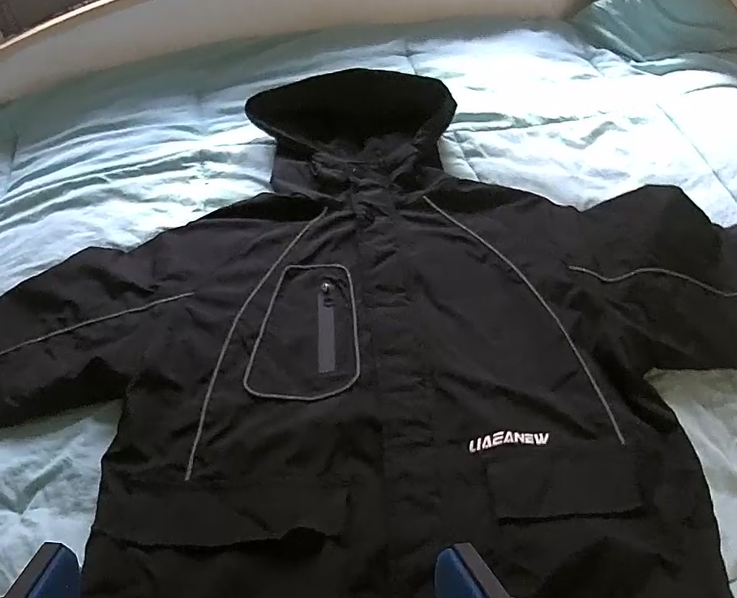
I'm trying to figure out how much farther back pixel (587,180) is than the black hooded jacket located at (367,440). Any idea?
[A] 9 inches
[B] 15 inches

[A]

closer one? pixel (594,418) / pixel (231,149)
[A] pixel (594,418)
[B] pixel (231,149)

[A]

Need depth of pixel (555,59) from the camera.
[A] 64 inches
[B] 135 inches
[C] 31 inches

[C]

